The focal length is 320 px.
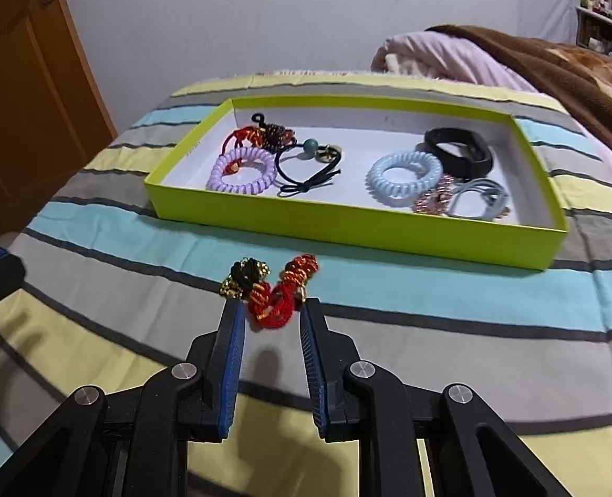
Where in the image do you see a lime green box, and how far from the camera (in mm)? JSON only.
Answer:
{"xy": [344, 226], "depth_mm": 181}

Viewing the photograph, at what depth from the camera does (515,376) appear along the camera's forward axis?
12.6 cm

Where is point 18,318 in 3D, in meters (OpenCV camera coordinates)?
(-0.215, 0.059, 0.169)

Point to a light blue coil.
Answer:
(404, 177)

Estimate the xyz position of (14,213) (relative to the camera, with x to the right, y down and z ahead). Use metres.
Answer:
(-1.333, -0.138, 1.032)

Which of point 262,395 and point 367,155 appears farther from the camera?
point 367,155

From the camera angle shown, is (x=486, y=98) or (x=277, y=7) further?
(x=277, y=7)

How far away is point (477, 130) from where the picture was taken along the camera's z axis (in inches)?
9.88

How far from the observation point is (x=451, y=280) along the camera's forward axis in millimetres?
169

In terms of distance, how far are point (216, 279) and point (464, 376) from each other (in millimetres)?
147

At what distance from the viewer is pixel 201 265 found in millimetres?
195

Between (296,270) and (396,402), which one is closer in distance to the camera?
(396,402)

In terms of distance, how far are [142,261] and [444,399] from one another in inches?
7.82

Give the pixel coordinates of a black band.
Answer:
(458, 150)

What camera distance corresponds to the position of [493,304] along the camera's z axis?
155mm

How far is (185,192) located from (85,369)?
130 mm

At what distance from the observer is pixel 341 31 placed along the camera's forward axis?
110.5 centimetres

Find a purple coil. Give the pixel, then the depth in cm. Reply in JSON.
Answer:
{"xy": [242, 169], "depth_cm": 25.8}

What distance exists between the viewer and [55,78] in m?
0.674

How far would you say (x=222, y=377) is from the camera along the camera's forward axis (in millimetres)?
78

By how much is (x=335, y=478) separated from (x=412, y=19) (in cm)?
154.2
